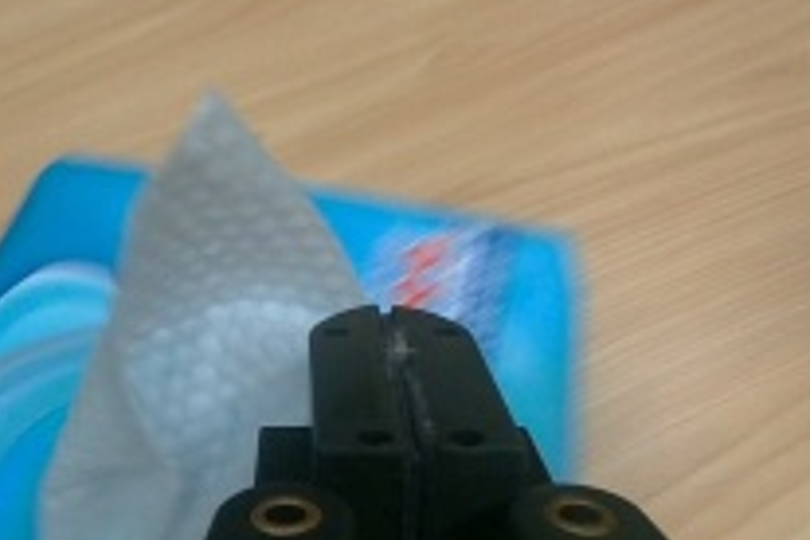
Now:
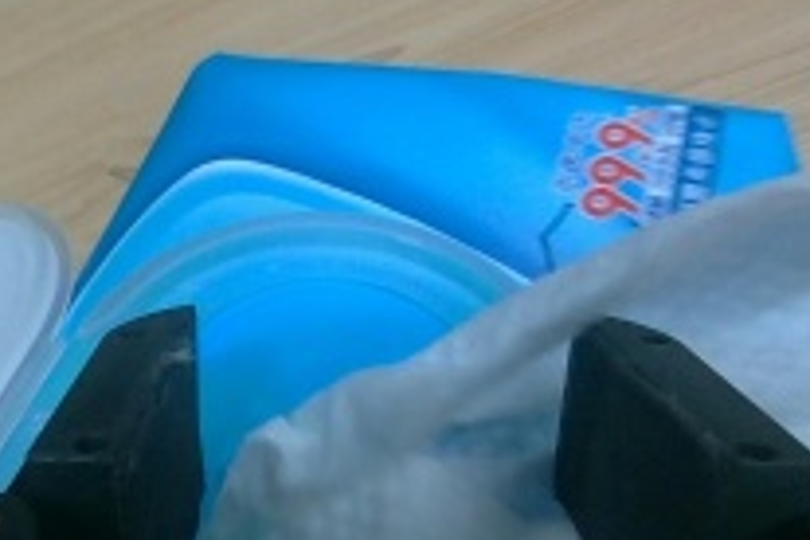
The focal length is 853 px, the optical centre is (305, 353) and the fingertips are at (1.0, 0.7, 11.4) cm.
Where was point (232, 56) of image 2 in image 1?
[79, 161]
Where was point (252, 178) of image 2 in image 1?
[84, 285]
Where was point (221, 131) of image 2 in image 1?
[61, 234]
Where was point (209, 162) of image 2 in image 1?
[48, 266]
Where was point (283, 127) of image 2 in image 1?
[117, 235]
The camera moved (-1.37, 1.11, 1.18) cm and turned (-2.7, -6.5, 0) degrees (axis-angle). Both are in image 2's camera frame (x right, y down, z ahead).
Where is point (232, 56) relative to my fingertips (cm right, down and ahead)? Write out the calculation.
In image 1: (79, 161)
Lens distortion: small
Corrected for the turn = (79, 161) rotated by (2.7, 6.5, 0) degrees = (178, 123)
Shift in y = 123 - 56 = 67 px
Pixels from centre = 123 - 353 = -230 px
Depth = (focal length * move down - pixels from centre * move ahead) / shift = (853 * 1.11 - (-230) * 1.18) / 67 = (946.83 - (-271.4)) / 67 = 1218.23 / 67 = 18.2 cm
Right of the camera = (x - centre x) * depth / focal length = (232 - 305) * 18.2 / 853 = -1.6 cm
Down from the camera = (y - centre y) * depth / focal length = (56 - 353) * 18.2 / 853 = -6.3 cm
Offset = (right, down, depth) - fingertips = (-1.6, -6.3, 18.2) - (1.0, 0.7, 11.4) = (-2.6, -7.0, 6.8) cm
Between the fingers? no
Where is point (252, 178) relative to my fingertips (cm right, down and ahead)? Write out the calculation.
In image 1: (84, 285)
Lens distortion: small
Corrected for the turn = (84, 285) rotated by (2.7, 6.5, 0) degrees = (184, 246)
Shift in x = 184 - 252 = -68 px
Pixels from centre = 184 - 305 = -121 px
Depth = (focal length * move right - pixels from centre * move ahead) / shift = (853 * (-1.37) - (-121) * 1.18) / (-68) = (-1168.61 - (-142.78)) / (-68) = -1025.83 / (-68) = 15.1 cm
Right of the camera = (x - centre x) * depth / focal length = (252 - 305) * 15.1 / 853 = -0.9 cm
Down from the camera = (y - centre y) * depth / focal length = (178 - 353) * 15.1 / 853 = -3.1 cm
Offset = (right, down, depth) - fingertips = (-0.9, -3.1, 15.1) - (1.0, 0.7, 11.4) = (-1.9, -3.8, 3.7) cm
Between the fingers? no
